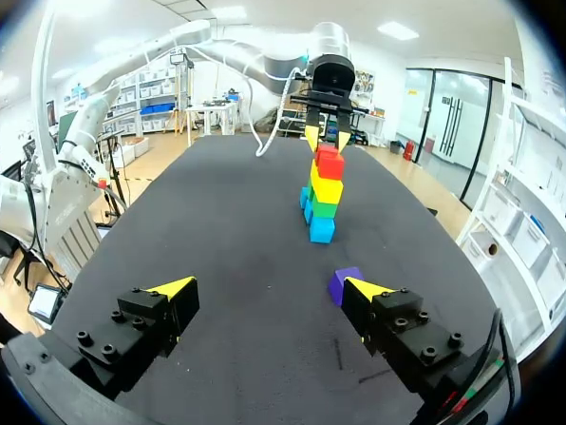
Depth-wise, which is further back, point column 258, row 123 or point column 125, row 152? point column 258, row 123
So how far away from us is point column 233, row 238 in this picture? about 0.28 meters
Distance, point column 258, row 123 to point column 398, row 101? about 3.60 meters
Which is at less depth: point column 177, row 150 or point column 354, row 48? point column 177, row 150
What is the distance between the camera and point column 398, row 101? about 3.93 meters
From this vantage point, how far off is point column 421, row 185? about 2.76 meters
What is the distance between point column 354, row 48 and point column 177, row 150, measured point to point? about 4.44 meters
